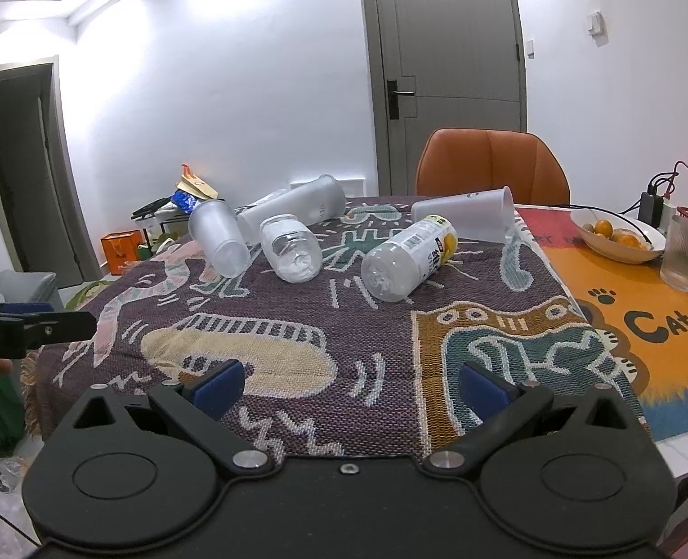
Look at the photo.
> Measure the straight-line distance from the yellow label at 433,245 to the fruit bowl at 619,238. Answer in metres. Leave out the unit.
0.347
> Taking depth into account, what's the distance between the orange mat at 632,301 and the spot at 310,366? Answer in metres. Leave out the unit.
0.406
> Tell me the depth offset from the orange mat at 632,301 to the spot at 408,132. Answer in metres. Leave out the unit.
1.405
> How far apart are the spot at 408,132 and the spot at 605,110 in real space, point to point? Answer in metres. Leave out the unit.
1.108
